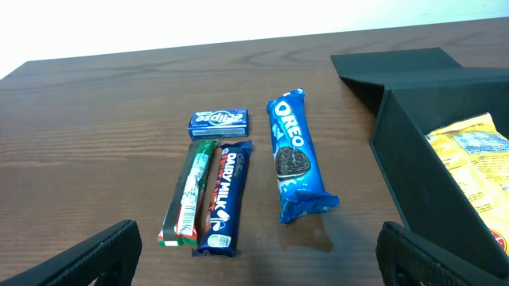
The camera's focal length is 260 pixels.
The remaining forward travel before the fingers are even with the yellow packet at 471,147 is 14.6cm.
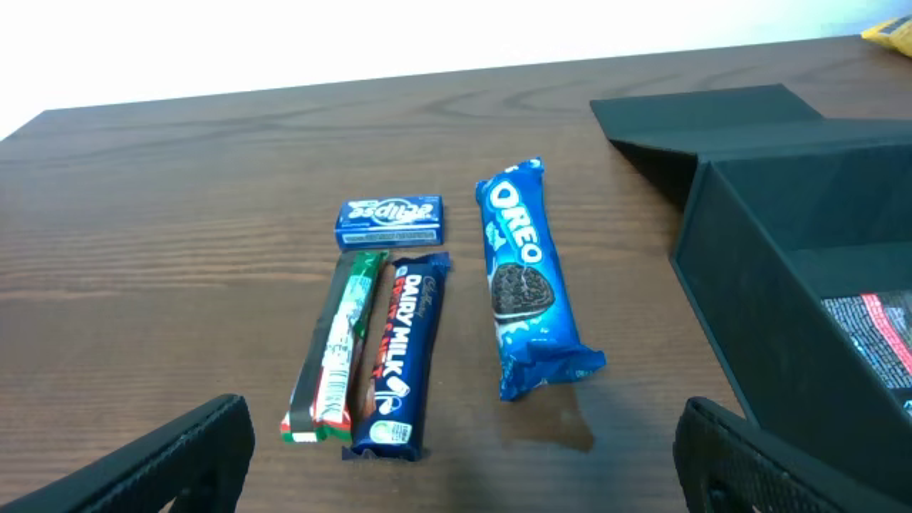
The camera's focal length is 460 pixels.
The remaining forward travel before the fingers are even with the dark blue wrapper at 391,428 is 9.5cm.
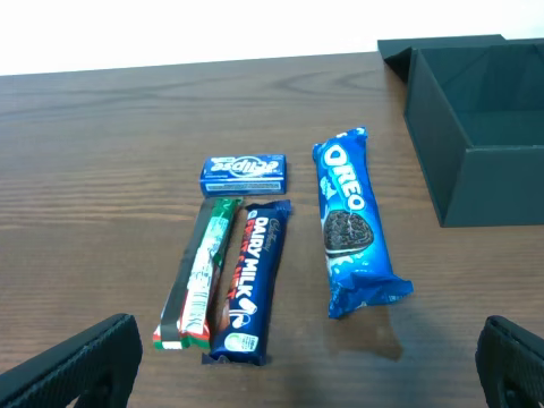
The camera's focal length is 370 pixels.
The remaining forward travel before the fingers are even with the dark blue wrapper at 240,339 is 9.5cm.
